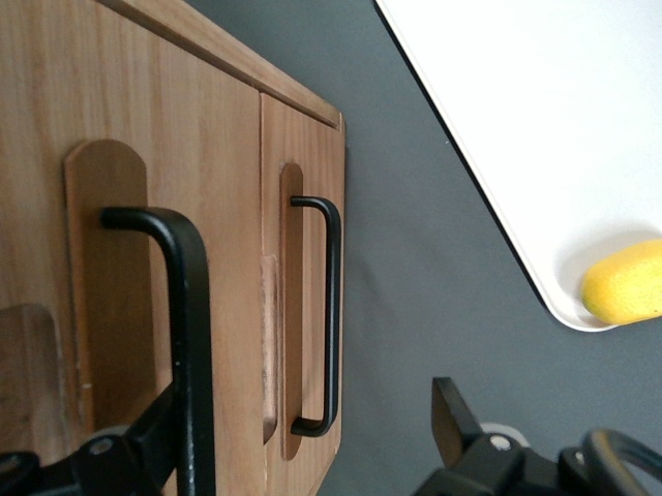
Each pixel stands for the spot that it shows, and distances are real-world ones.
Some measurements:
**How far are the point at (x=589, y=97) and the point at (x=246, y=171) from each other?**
27.8 centimeters

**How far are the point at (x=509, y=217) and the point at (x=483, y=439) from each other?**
27.8 centimeters

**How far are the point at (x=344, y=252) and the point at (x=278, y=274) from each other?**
14.9 centimeters

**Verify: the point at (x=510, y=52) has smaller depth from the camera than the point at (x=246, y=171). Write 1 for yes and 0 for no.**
0

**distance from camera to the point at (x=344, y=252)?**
39.9 centimeters

